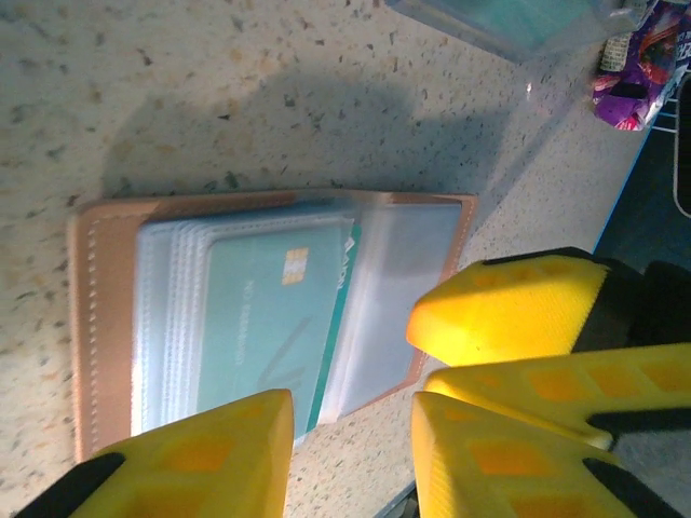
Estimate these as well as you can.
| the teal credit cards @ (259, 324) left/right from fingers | left by 2.6 cm |
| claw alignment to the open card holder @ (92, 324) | left by 5.6 cm / up by 1.9 cm |
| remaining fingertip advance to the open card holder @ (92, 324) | 0.5 cm |
